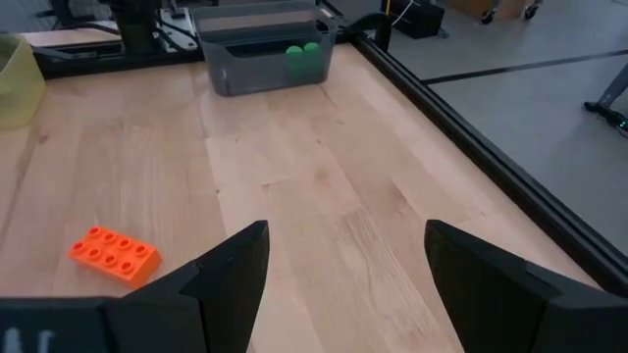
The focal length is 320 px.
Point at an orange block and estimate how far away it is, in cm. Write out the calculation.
Location: (110, 251)
Edge pixels: (84, 239), (152, 272)
Span in the image = sqrt((152 - 84)^2 + (272 - 239)^2) = 76 px
True span ≈ 6.3 cm
Distance = focal length * true span / span in the image = 320 * 6.3 / 76 = 26.5 cm
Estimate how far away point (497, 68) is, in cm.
226.7
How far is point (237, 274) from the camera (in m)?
0.076
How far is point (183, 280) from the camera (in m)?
0.065
